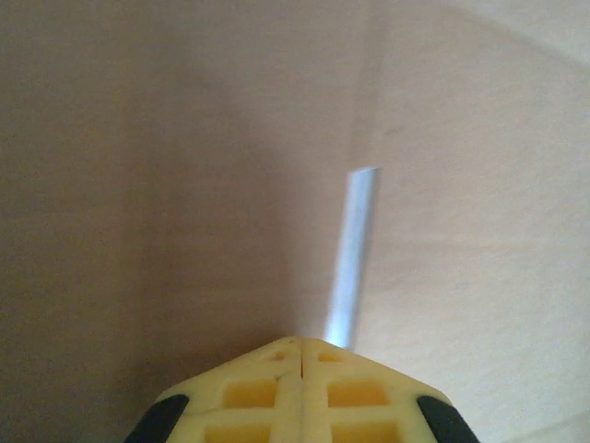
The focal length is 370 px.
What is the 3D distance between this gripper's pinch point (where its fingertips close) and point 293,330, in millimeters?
11

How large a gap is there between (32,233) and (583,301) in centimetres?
22.0

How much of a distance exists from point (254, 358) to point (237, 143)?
0.162 ft

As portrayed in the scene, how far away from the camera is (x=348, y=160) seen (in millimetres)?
102

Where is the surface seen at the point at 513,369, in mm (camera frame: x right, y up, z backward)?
(96, -64, -158)

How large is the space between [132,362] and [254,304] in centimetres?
3.2

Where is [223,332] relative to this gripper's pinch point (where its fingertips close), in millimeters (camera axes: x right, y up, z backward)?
(-20, 6, -1)

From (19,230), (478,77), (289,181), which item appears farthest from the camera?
(478,77)

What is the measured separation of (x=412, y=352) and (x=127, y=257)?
0.325ft

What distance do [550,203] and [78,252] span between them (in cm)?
16.8

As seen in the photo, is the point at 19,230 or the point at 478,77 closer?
the point at 19,230

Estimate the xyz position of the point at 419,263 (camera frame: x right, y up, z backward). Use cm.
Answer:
(4.2, -1.3, -12.1)

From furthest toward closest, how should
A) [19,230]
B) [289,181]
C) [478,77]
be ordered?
[478,77]
[289,181]
[19,230]

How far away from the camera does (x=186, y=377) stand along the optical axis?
9.2 cm

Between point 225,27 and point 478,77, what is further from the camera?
point 478,77

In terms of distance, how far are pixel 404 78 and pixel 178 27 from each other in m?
0.06

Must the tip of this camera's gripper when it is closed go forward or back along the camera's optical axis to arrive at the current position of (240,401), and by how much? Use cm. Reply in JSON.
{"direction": "back", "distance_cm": 2.1}

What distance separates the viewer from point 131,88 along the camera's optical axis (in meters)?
0.08

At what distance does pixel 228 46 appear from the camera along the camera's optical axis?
8.3 cm

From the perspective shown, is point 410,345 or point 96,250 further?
point 410,345

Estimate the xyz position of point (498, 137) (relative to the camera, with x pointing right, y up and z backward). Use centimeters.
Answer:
(7.2, 3.0, -12.8)

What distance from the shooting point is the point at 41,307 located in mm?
75

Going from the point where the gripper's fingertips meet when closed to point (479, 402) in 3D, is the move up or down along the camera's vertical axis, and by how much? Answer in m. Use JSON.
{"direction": "down", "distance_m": 0.041}

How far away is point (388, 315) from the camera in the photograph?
11.9 centimetres

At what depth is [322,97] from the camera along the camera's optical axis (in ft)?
0.31

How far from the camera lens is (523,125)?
0.13 m

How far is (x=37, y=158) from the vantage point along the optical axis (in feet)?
0.23
